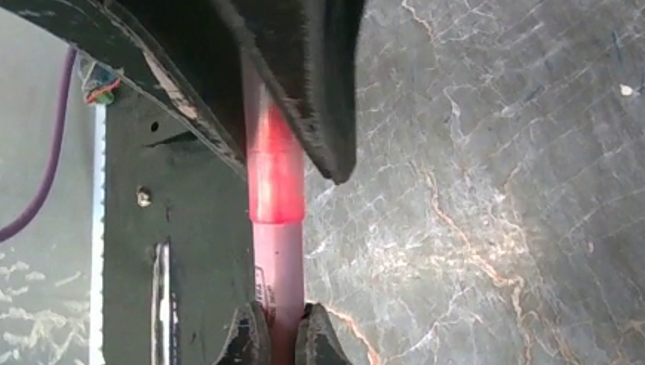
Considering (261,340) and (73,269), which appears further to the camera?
(73,269)

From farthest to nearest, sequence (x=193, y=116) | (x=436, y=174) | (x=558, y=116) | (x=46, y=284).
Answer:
(x=46, y=284) > (x=436, y=174) > (x=558, y=116) > (x=193, y=116)

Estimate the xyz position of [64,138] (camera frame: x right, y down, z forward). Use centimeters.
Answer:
(-17.0, -2.8, 41.9)

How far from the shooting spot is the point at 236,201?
0.33 m

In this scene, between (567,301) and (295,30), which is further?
(567,301)

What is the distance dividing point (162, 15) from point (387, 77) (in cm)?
19.7

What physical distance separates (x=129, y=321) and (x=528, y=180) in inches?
8.71

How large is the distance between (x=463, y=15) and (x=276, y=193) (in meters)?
0.18

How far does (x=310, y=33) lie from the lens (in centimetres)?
10.4

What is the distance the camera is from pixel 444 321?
25.4 centimetres

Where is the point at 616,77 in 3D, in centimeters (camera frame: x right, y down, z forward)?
(10.7, -3.8, 24.4)

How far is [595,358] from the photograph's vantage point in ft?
0.73

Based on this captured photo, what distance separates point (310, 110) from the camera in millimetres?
125

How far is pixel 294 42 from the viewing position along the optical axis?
0.11 metres

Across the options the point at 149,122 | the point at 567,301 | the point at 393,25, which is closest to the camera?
the point at 567,301

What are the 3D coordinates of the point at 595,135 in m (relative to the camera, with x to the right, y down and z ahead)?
(0.100, -0.017, 0.242)

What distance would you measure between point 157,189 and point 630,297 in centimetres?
24.3

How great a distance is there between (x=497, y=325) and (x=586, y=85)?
0.10 metres

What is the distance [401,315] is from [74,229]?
0.744 ft

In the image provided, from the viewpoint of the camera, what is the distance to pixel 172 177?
35.3 centimetres

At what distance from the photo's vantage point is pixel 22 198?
430 mm

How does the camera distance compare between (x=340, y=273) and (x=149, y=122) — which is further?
(x=149, y=122)

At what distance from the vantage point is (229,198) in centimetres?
32.8
